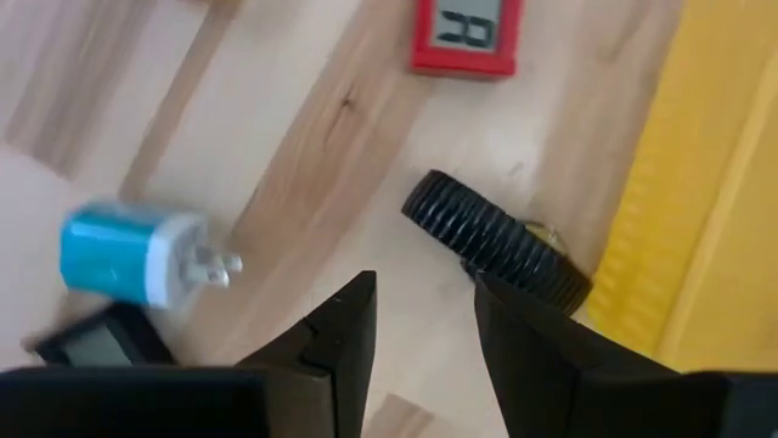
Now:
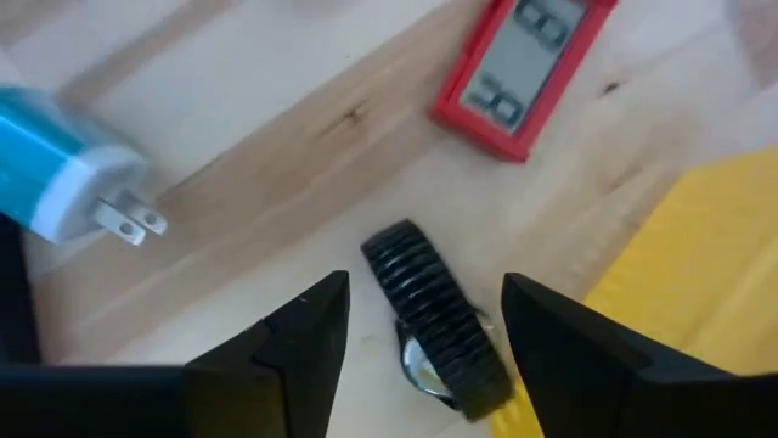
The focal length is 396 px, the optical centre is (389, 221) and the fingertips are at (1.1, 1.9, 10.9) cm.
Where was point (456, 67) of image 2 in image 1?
[417, 16]
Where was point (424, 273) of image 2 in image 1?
[462, 207]
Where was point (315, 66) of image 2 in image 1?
[299, 75]
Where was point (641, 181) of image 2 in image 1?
[643, 36]
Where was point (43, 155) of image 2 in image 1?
[129, 246]
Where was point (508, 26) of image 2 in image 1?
out of view
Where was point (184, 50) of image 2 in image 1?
[194, 111]
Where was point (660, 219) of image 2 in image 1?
[677, 58]
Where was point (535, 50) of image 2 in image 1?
out of view
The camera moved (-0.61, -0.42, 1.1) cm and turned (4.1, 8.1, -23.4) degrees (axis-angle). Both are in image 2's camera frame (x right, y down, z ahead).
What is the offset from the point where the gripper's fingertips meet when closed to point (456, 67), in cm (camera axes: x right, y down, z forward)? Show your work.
In image 1: (417, 16)
Lens distortion: small
Without the rotation = (417, 16) rotated by (-4.1, -8.1, 23.4) degrees = (433, 68)
Shift in x = 433 - 456 = -23 px
Pixels from centre = 433 - 389 = 44 px
Depth = (focal length × move right - pixels from centre × move ahead) / shift = (396 × (-0.61) - 44 × 1.1) / (-23) = (-241.56 - 48.4) / (-23) = -289.96 / (-23) = 12.6 cm
Right of the camera = (x - centre x) × depth / focal length = (456 - 389) × 12.6 / 396 = 2.1 cm
Down from the camera = (y - centre y) × depth / focal length = (67 - 221) × 12.6 / 396 = -4.9 cm
Offset = (right, down, depth) - fingertips = (2.1, -4.9, 12.6) - (1.1, 1.9, 10.9) = (1.0, -6.8, 1.7) cm
Between the fingers? no
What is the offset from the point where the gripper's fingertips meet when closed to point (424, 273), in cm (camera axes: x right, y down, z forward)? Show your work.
In image 1: (462, 207)
Lens distortion: small
Without the rotation = (462, 207) rotated by (-4.1, -8.1, 23.4) degrees = (401, 253)
Shift in x = 401 - 424 = -23 px
Pixels from centre = 401 - 389 = 12 px
Depth = (focal length × move right - pixels from centre × move ahead) / shift = (396 × (-0.61) - 12 × 1.1) / (-23) = (-241.56 - 13.2) / (-23) = -254.76 / (-23) = 11.1 cm
Right of the camera = (x - centre x) × depth / focal length = (424 - 389) × 11.1 / 396 = 1.0 cm
Down from the camera = (y - centre y) × depth / focal length = (273 - 221) × 11.1 / 396 = 1.5 cm
Offset = (right, down, depth) - fingertips = (1.0, 1.5, 11.1) - (1.1, 1.9, 10.9) = (-0.1, -0.4, 0.2) cm
Between the fingers? yes
